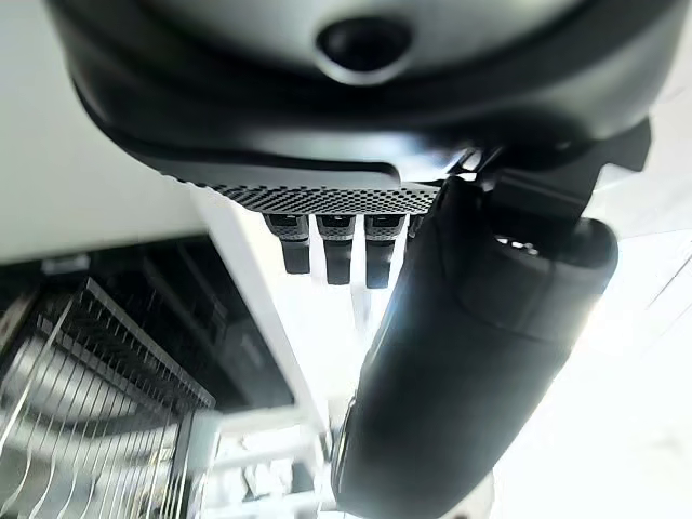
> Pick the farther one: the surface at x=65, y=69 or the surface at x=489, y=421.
It's the surface at x=65, y=69.
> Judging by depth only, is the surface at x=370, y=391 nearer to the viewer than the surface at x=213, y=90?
No
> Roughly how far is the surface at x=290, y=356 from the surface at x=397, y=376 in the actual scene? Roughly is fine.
approx 622 mm
